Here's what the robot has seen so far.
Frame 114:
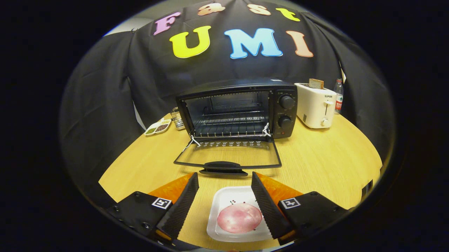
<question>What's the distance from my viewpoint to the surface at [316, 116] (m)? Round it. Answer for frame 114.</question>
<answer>The depth is 0.30 m.</answer>
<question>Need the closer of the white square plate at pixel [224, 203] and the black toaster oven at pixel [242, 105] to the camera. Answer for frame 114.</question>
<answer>The white square plate is nearer.</answer>
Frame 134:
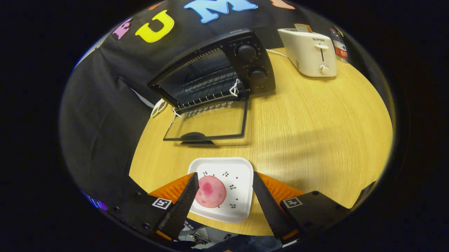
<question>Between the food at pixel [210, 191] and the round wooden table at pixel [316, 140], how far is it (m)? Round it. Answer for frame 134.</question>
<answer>0.23 m</answer>
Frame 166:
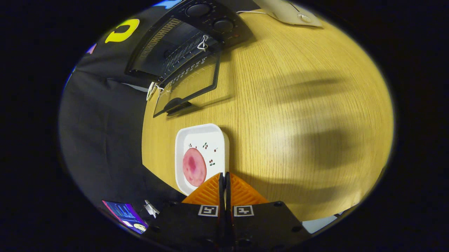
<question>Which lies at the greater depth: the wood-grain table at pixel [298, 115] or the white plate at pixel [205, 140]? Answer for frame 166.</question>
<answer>Farther: the white plate</answer>
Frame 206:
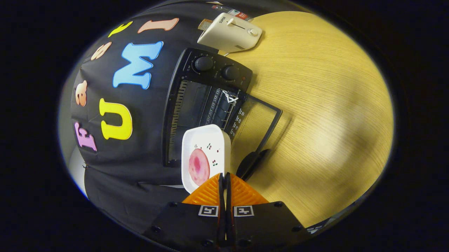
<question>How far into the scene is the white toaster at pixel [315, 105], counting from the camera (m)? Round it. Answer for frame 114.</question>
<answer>0.28 m, roughly.</answer>
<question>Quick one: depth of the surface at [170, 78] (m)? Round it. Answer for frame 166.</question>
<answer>Depth: 0.26 m.</answer>
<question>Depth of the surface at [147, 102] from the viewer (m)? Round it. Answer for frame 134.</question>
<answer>0.92 m.</answer>
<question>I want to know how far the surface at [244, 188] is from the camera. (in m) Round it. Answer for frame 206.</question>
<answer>0.10 m from the camera.</answer>
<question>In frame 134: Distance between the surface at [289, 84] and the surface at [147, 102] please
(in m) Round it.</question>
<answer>Approximately 1.19 m.</answer>
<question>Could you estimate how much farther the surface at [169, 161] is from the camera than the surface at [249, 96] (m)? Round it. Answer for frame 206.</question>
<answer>About 0.06 m.</answer>
